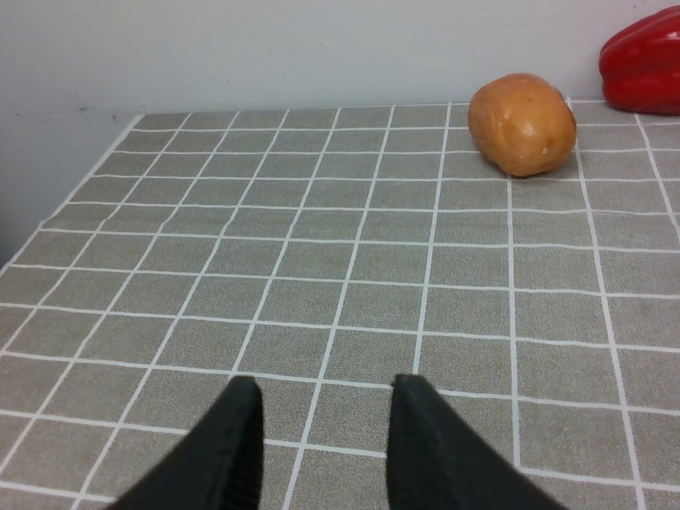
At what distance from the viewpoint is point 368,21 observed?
0.512 m

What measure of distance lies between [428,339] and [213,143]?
0.269 meters

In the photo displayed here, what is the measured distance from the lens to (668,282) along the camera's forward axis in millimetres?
344

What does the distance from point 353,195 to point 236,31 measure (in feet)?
0.647

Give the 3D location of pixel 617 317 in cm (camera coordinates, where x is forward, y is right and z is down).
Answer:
(32.7, 13.8, 3.1)

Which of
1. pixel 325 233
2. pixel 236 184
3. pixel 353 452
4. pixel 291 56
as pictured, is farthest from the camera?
pixel 291 56

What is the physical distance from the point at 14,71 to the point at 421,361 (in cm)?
47.8

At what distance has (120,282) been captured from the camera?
1.237 feet

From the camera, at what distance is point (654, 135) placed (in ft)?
1.520

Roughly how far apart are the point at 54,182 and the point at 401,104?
36.2cm

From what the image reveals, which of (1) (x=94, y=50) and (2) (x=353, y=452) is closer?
(2) (x=353, y=452)

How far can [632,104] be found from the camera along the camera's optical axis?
482 millimetres

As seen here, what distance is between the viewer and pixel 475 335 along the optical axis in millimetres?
324

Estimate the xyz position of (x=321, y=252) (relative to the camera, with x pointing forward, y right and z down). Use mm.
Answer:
(387, -11, -1)

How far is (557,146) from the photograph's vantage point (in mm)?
408

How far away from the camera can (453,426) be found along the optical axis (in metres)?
0.095

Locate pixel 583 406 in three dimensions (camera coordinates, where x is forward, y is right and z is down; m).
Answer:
(0.287, 0.107, 0.067)

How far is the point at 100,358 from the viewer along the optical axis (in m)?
0.329

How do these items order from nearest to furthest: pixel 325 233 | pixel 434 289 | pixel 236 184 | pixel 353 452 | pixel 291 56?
pixel 353 452, pixel 434 289, pixel 325 233, pixel 236 184, pixel 291 56

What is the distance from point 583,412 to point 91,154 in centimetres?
51.5

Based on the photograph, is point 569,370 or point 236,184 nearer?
point 569,370

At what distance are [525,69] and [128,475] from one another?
0.422m
